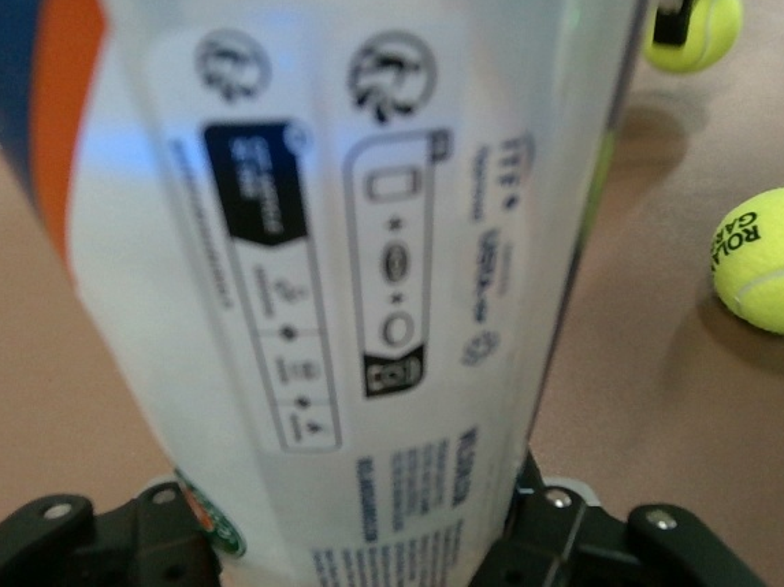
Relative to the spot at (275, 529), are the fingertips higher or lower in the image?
Higher.
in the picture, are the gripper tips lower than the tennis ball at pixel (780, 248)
Yes.
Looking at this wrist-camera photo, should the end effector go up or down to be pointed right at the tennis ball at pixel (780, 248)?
Up.
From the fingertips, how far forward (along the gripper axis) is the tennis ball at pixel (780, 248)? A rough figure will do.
3 in.
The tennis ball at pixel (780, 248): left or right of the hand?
Right.
